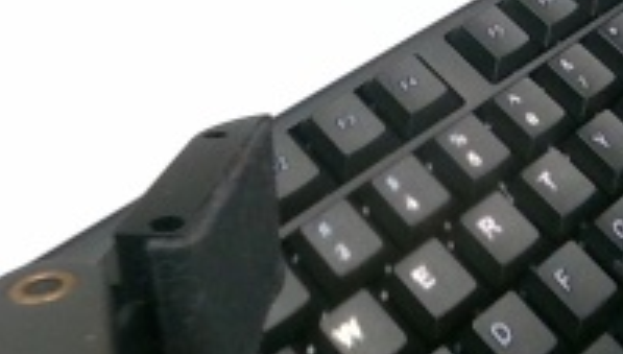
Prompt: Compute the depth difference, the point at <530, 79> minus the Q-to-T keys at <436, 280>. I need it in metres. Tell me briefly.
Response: About 0.026 meters further away.

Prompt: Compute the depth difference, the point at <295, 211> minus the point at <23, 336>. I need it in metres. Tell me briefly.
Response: About 0.076 meters further away.

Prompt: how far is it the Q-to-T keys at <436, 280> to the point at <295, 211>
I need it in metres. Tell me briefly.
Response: Around 0.034 meters, point to point.

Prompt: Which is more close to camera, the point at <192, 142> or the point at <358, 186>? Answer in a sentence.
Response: It's the point at <192, 142>.

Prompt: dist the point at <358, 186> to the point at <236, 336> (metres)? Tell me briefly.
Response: About 0.065 meters.

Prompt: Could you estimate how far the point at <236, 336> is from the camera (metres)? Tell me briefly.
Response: 0.093 meters from the camera.

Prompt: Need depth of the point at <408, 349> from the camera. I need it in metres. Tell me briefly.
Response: Close to 0.131 meters.

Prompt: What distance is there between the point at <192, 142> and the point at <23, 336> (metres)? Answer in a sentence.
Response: My estimate is 0.040 meters.

